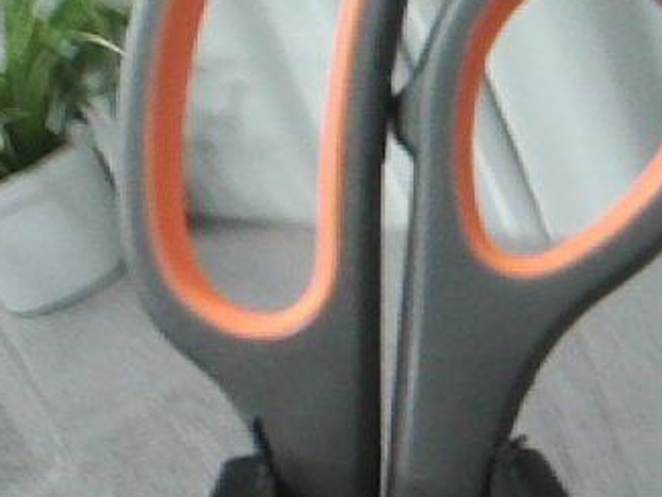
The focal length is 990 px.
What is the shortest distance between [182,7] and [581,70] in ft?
1.744

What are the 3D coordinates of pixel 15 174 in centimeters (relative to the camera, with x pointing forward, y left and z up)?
(96.9, 29.8, 7.0)

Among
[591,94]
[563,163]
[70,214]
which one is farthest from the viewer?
[70,214]

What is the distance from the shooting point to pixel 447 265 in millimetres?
110

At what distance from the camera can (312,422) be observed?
0.108 m

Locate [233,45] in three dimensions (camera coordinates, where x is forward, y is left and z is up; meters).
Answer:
(0.876, 0.084, 0.176)

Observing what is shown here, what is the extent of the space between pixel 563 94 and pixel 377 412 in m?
0.550

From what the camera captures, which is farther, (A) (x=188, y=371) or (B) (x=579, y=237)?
(A) (x=188, y=371)

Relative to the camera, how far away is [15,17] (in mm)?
946

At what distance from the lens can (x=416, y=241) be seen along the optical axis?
0.112m

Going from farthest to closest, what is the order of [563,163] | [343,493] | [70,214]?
[70,214]
[563,163]
[343,493]

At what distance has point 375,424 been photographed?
11.0cm

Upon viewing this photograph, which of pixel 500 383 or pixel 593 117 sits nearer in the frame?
pixel 500 383

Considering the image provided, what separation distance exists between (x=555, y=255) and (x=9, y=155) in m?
0.917

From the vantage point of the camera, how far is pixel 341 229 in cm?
11.0

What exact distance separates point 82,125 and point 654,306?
65.5cm

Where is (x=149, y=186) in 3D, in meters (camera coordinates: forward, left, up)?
(0.111, 0.020, 0.007)

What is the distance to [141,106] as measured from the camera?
110 mm

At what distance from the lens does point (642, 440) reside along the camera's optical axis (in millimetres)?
473

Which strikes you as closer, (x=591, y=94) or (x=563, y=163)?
(x=591, y=94)

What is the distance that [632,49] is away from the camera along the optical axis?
60.0cm

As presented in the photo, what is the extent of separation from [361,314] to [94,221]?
3.037 feet
